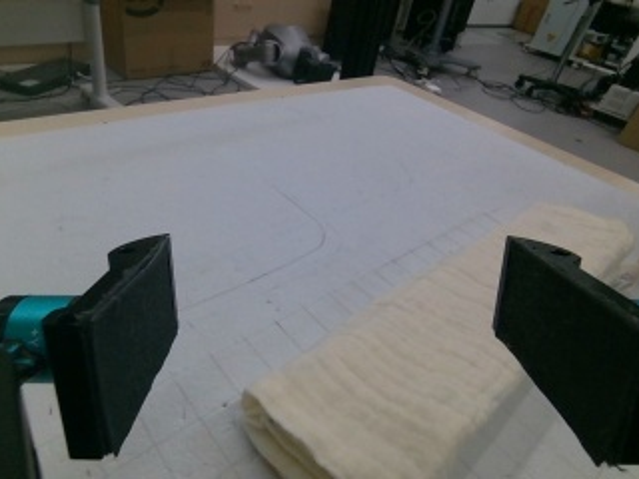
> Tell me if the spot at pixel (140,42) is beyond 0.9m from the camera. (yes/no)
yes
